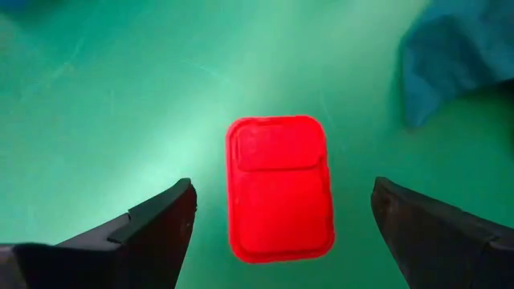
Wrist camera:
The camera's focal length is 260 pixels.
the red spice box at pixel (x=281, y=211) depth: 115 millimeters
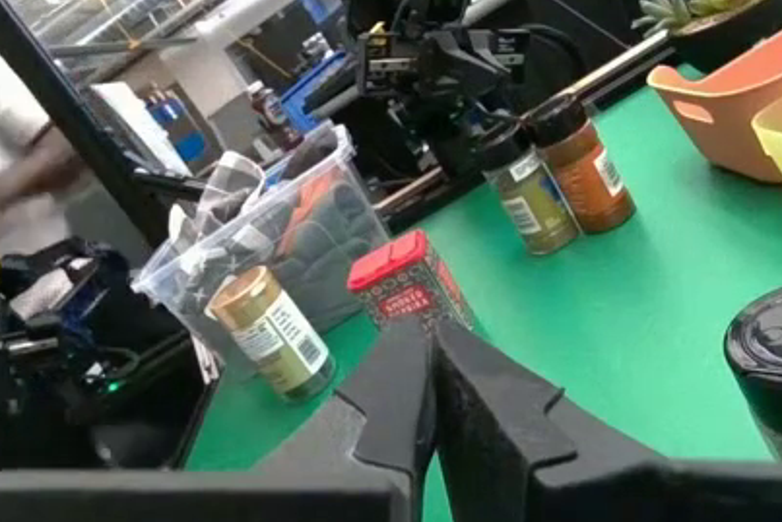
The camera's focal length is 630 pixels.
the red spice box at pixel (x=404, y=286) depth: 472 millimeters
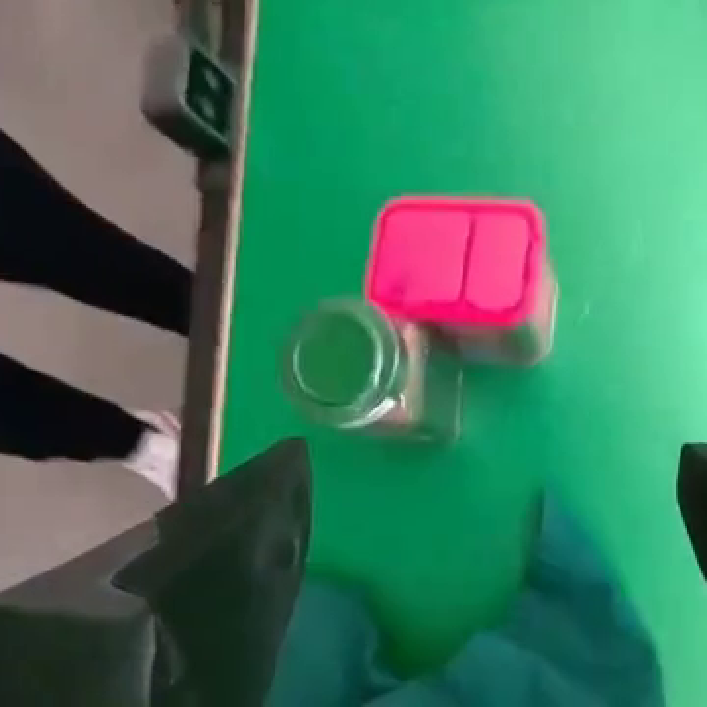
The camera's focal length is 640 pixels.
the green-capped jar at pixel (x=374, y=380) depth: 214 millimeters
